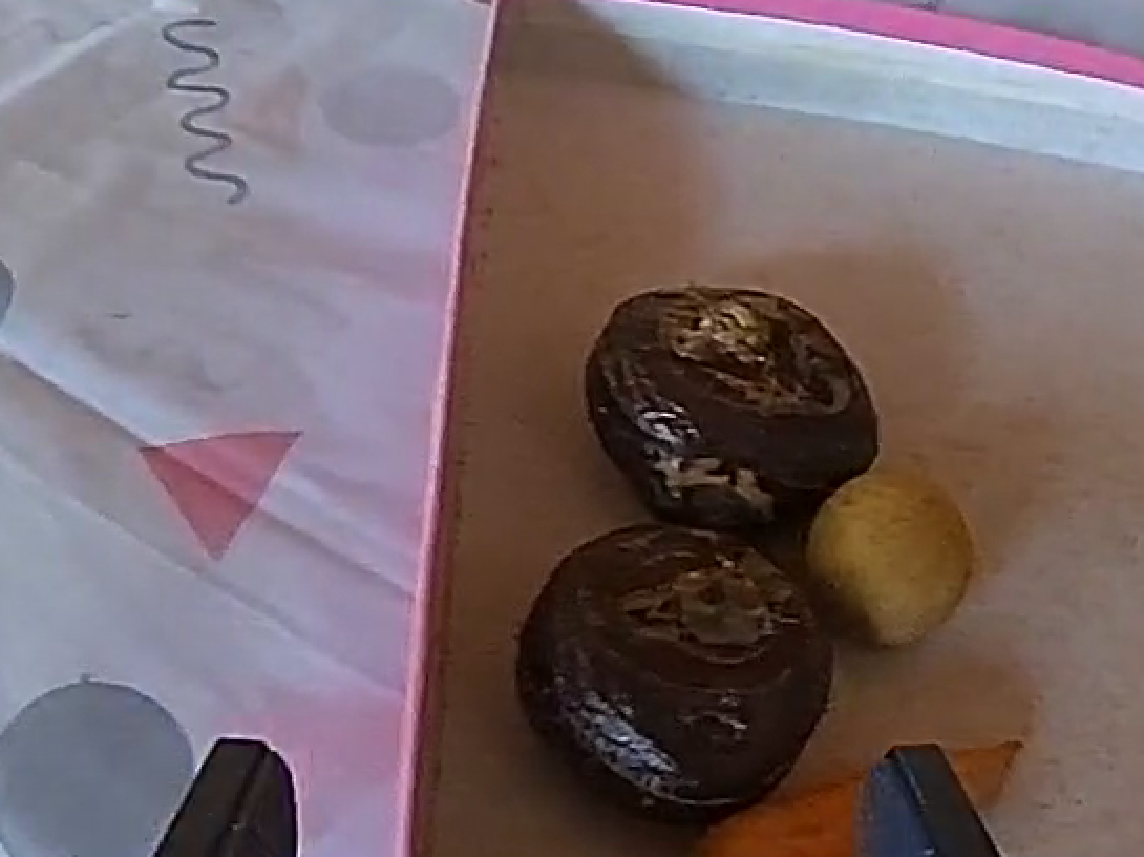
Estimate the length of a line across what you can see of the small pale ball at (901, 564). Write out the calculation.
Actual size ~ 2.6 cm
Opposite edges: (836, 491), (949, 618)
Size in pixels = sqrt((949 - 836)**2 + (618 - 491)**2) = 170 px
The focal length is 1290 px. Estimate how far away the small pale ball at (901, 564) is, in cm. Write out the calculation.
Distance from the camera = focal length * actual size / size in pixels = 1290 * 2.6 / 170 = 19.7 cm
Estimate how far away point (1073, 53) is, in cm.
28.5
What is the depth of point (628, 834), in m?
0.171
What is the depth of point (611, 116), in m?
0.275
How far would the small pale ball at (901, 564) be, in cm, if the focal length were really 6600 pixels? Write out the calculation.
Distance from the camera = focal length * actual size / size in pixels = 6600 * 2.6 / 170 = 100.9 cm
